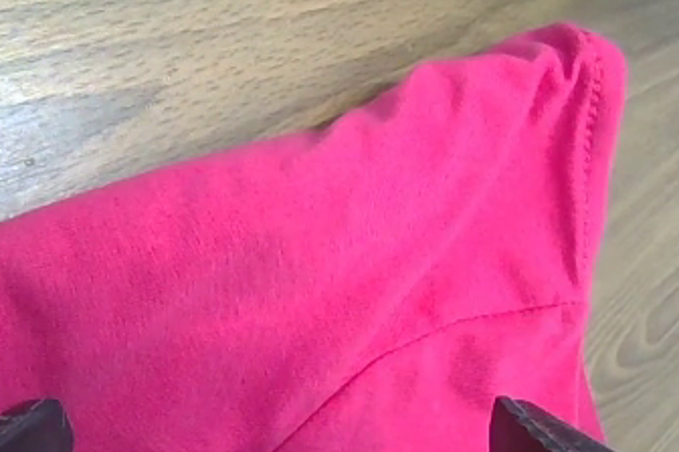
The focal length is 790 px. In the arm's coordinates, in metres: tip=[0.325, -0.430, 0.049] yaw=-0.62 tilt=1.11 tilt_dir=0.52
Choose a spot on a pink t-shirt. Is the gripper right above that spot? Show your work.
Pink t-shirt: at (275, 329)
Where the gripper would land: (204, 412)
Offset right in the image ≈ 0.017 m
Offset up in the image ≈ 0.018 m
Image right, in the arm's axes = (cos(yaw), sin(yaw)) = (cos(-0.62), sin(-0.62)) = (0.814, -0.581)
Image up, in the arm's axes = (-sin(yaw), cos(yaw)) = (0.581, 0.814)
Move = offset right × image right + offset up × image up = 0.017 × (0.814, -0.581) + 0.018 × (0.581, 0.814) = (0.024, 0.005) m
Goal = tip + move = (0.325, -0.430) + (0.024, 0.005) = (0.349, -0.425) m
Distance to move = √(0.024² + 0.005²) = 0.025 m
Lined up (within 0.02 m)? 0.025 ≥ 0.02, so no
